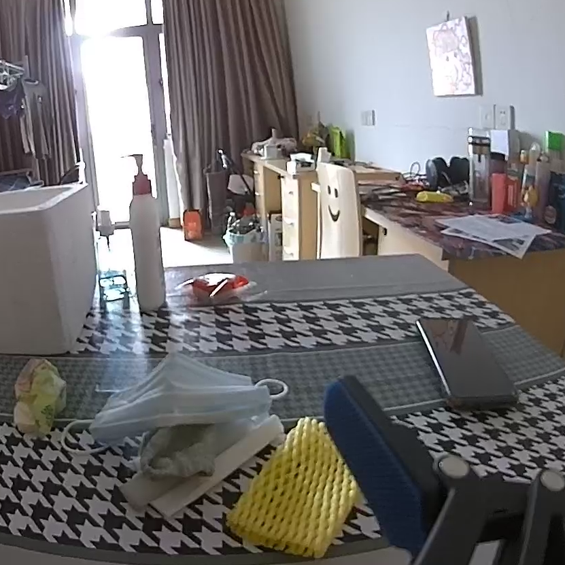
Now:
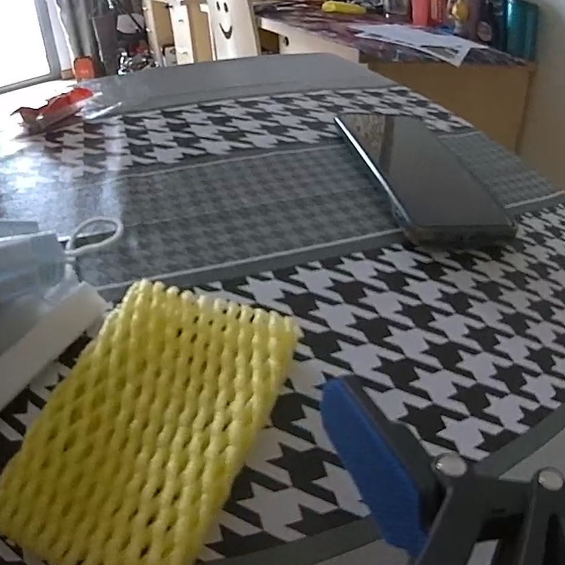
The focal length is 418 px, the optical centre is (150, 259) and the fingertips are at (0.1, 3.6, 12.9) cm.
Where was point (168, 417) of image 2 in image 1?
[321, 480]
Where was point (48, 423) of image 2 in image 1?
[263, 478]
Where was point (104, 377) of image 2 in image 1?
[290, 460]
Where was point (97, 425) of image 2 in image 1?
[287, 481]
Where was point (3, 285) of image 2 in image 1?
[242, 411]
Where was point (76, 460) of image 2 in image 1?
[278, 495]
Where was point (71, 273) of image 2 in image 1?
[267, 410]
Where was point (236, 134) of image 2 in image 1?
[350, 330]
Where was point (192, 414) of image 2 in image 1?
[332, 480]
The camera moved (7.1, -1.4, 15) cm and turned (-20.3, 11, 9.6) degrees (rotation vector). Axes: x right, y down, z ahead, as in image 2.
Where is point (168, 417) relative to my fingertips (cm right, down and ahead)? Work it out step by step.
In image 1: (321, 480)
Lens distortion: too large to triangulate
Depth ≈ 12.3 cm
Right of the camera ≈ 0.5 cm
Down from the camera ≈ 4.9 cm
Offset = (right, down, depth) - fingertips = (0.5, 4.9, 12.3) - (0.1, 3.6, 12.9) = (0.4, 1.3, -0.6) cm
If I closed now, would that point be between the fingertips? maybe
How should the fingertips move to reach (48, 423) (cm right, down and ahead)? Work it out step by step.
In image 1: (263, 478)
Lens distortion: too large to triangulate
Depth ≈ 12.6 cm
Right of the camera ≈ -3.3 cm
Down from the camera ≈ 5.3 cm
Offset = (right, down, depth) - fingertips = (-3.3, 5.3, 12.6) - (0.1, 3.6, 12.9) = (-3.4, 1.7, -0.3) cm
If I closed now, would that point be between the fingertips? maybe
